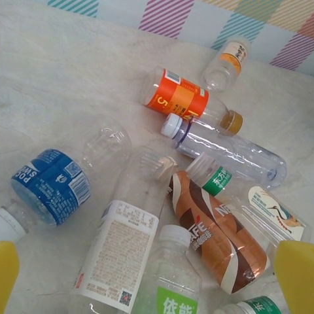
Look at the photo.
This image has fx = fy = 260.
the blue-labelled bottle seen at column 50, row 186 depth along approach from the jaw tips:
11.8 cm.
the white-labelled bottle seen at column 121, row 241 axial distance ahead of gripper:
9.0 cm.
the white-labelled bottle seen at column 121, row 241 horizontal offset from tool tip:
1.9 cm left.
